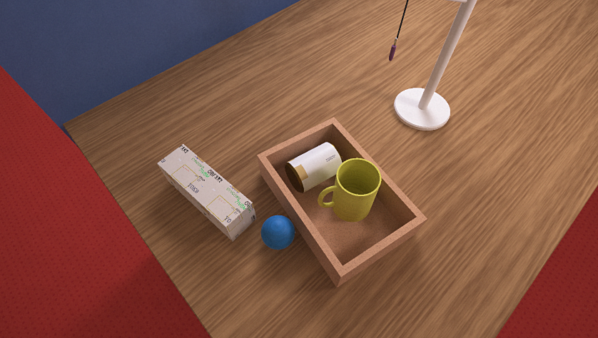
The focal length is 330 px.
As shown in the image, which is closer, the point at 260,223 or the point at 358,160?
the point at 358,160

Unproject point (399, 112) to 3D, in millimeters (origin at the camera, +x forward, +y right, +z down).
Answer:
(839, 257, -145)

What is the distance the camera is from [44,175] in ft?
5.744

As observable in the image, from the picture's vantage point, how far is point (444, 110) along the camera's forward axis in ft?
2.763

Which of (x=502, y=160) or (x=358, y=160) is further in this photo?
(x=502, y=160)

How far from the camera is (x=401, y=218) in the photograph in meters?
0.667

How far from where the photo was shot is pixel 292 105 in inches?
34.36

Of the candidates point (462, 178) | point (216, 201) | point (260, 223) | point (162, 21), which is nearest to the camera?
point (216, 201)

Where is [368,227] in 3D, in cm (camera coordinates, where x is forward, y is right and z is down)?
(67.9, 14.4, 12.2)

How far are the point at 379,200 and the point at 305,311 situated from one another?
277 millimetres

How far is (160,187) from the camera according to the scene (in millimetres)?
736

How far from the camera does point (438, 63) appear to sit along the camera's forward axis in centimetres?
72.7

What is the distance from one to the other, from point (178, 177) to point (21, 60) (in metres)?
0.423

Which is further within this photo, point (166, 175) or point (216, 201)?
point (166, 175)

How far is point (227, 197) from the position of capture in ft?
2.092

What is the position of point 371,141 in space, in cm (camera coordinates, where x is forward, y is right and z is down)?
(80.5, 17.8, -6.8)

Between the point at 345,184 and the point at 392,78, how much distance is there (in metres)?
0.400

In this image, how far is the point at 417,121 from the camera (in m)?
0.822

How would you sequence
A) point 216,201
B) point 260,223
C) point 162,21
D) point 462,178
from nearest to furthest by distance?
point 216,201, point 260,223, point 462,178, point 162,21

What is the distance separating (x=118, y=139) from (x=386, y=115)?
2.230ft

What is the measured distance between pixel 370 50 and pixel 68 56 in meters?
0.792

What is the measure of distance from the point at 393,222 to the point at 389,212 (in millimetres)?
22

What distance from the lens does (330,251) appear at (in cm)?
57.8
